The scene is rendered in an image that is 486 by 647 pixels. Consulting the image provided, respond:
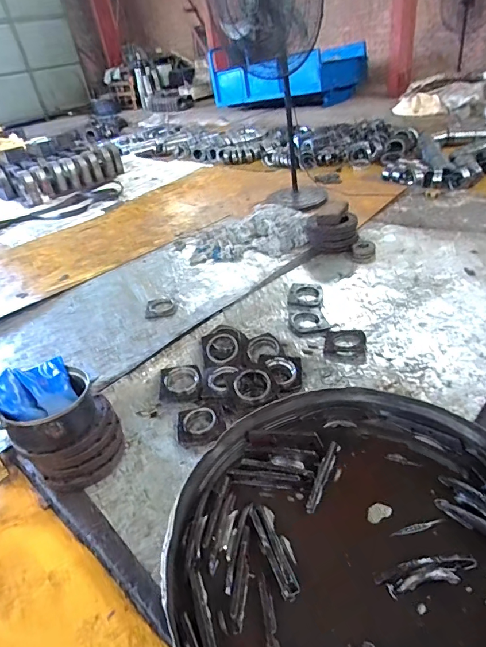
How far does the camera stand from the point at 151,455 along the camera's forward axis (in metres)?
1.24

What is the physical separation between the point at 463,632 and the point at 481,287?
63.96 inches

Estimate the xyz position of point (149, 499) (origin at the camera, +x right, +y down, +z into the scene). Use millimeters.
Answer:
(-254, 479, 1105)

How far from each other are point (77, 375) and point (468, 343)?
1355mm

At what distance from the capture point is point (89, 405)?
3.843 feet

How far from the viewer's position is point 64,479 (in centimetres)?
110.8

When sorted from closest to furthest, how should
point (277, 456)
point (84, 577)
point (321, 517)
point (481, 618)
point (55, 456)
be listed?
point (481, 618) → point (321, 517) → point (277, 456) → point (84, 577) → point (55, 456)

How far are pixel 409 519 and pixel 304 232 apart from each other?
1.91 m

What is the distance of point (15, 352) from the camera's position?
1.80 meters

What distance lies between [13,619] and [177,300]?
1363 mm

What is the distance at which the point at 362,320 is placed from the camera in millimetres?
1695

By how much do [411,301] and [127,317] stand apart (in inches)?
50.95

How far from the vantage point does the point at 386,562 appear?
1.986 feet

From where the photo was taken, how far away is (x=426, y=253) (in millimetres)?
2148

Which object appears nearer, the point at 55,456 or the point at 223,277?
the point at 55,456

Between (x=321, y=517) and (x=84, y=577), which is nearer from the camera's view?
(x=321, y=517)

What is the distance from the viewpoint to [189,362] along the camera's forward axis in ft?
5.04

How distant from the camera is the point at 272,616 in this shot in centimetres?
55.5

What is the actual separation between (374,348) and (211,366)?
24.33 inches

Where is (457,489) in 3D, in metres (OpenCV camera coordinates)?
(0.351, 0.272, 0.666)

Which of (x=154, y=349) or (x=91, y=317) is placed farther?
(x=91, y=317)

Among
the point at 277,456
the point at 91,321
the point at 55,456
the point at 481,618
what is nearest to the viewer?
the point at 481,618

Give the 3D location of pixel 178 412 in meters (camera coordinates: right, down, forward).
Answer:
(-0.217, 0.298, 1.365)
